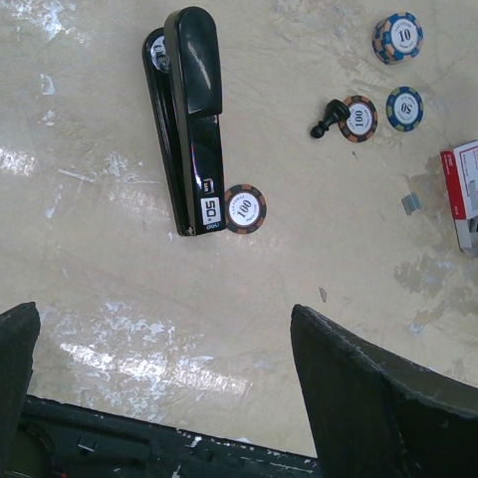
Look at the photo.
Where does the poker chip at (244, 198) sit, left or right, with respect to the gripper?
Right.

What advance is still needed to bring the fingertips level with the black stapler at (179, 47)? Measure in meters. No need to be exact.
Around 0.17 m forward.

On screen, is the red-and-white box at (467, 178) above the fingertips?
Yes.

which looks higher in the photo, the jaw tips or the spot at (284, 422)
The jaw tips are higher in the photo.

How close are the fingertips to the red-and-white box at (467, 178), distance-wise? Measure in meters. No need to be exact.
0.37 m.

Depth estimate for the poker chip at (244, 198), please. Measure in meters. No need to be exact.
Roughly 0.34 m from the viewpoint.

